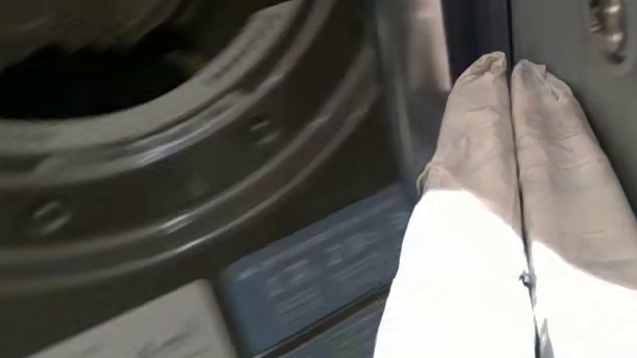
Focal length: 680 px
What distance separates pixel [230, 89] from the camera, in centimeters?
57.1 cm
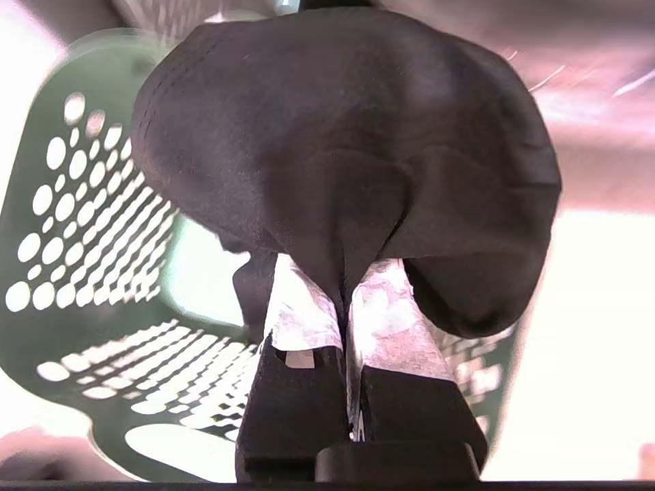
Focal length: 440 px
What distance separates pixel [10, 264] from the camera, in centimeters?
33.5 cm
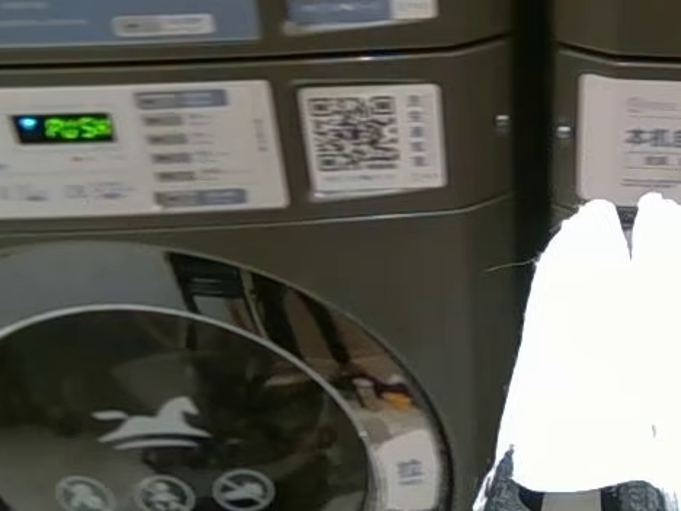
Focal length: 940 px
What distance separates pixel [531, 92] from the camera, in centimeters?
72.7 cm
